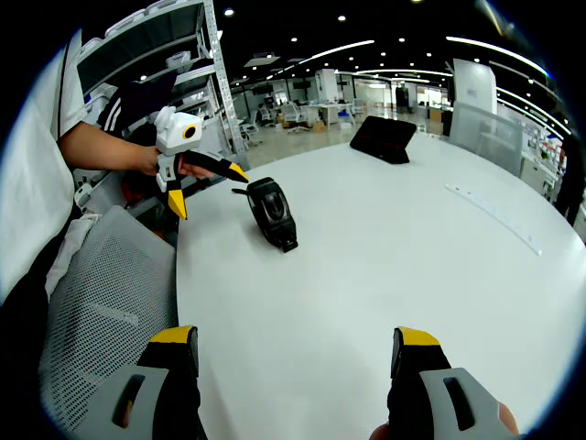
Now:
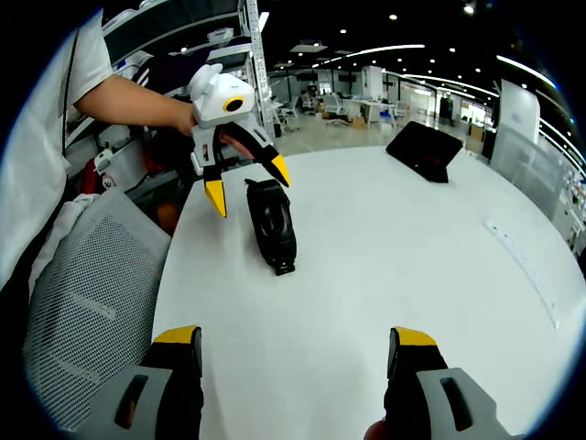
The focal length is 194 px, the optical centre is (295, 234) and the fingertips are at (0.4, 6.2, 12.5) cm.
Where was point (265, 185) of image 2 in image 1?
[262, 182]
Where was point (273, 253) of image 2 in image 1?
[278, 234]
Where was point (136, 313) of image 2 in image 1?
[159, 318]
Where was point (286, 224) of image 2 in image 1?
[285, 209]
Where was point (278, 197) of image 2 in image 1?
[276, 188]
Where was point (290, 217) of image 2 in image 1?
[287, 204]
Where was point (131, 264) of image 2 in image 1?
[144, 273]
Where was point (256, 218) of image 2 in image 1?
[260, 207]
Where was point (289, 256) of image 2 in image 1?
[291, 235]
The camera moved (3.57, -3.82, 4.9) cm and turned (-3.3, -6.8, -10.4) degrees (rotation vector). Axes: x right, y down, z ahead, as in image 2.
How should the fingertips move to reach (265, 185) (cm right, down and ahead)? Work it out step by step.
Match in image 1: (262, 182)
Lens distortion: small
Corrected for the turn = (262, 182) rotated by (3.3, 6.8, 10.4) degrees = (296, 167)
Shift in x = 296 - 265 = 31 px
Pixels from centre = 296 - 295 = 1 px
Depth = (focal length × move right - pixels from centre × move ahead) / shift = (194 × 3.57 - 1 × 4.9) / 31 = (692.58 - 4.9) / 31 = 687.68 / 31 = 22.2 cm
Right of the camera = (x - centre x) × depth / focal length = (265 - 295) × 22.2 / 194 = -3.4 cm
Down from the camera = (y - centre y) × depth / focal length = (185 - 234) × 22.2 / 194 = -5.6 cm
Offset = (right, down, depth) - fingertips = (-3.4, -5.6, 22.2) - (0.4, 6.2, 12.5) = (-3.8, -11.8, 9.7) cm
Between the fingers? no
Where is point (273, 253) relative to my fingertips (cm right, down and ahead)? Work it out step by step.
Match in image 1: (278, 234)
Lens distortion: small
Corrected for the turn = (278, 234) rotated by (3.3, 6.8, 10.4) degrees = (302, 222)
Shift in y = 222 - 253 = -31 px
Pixels from centre = 222 - 234 = -12 px
Depth = (focal length × move down - pixels from centre × move ahead) / shift = (194 × (-3.82) - (-12) × 4.9) / (-31) = (-741.08 - (-58.8)) / (-31) = -682.28 / (-31) = 22.0 cm
Right of the camera = (x - centre x) × depth / focal length = (273 - 295) × 22.0 / 194 = -2.5 cm
Down from the camera = (y - centre y) × depth / focal length = (253 - 234) × 22.0 / 194 = 2.2 cm
Offset = (right, down, depth) - fingertips = (-2.5, 2.2, 22.0) - (0.4, 6.2, 12.5) = (-2.9, -4.0, 9.5) cm
Between the fingers? no
